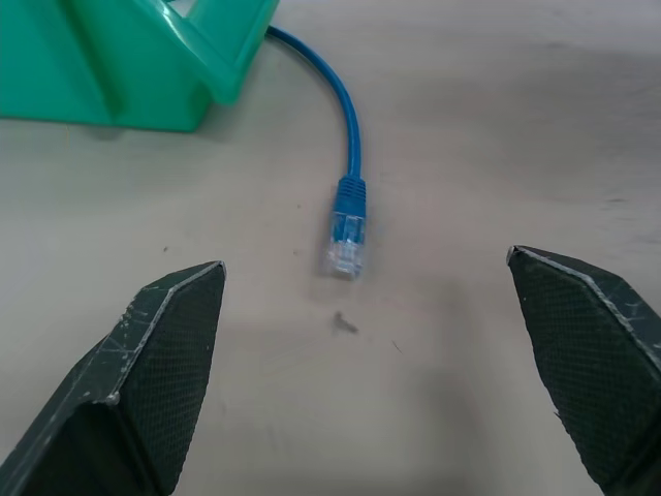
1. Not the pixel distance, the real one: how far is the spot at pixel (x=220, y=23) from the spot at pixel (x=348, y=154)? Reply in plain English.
About 0.069 metres, straight-line.
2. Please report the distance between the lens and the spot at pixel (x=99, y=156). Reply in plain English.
0.160 metres from the camera.
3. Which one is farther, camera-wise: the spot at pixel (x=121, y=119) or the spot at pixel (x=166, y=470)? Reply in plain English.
It would be the spot at pixel (x=121, y=119).
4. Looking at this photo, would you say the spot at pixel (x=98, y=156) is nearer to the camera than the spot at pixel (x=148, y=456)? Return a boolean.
false
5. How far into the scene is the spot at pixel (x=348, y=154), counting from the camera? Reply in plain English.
The spot at pixel (x=348, y=154) sits about 0.158 metres away.
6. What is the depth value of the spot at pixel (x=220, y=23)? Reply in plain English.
I'd say 0.153 metres.
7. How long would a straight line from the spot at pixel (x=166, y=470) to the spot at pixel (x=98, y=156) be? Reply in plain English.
About 0.136 metres apart.
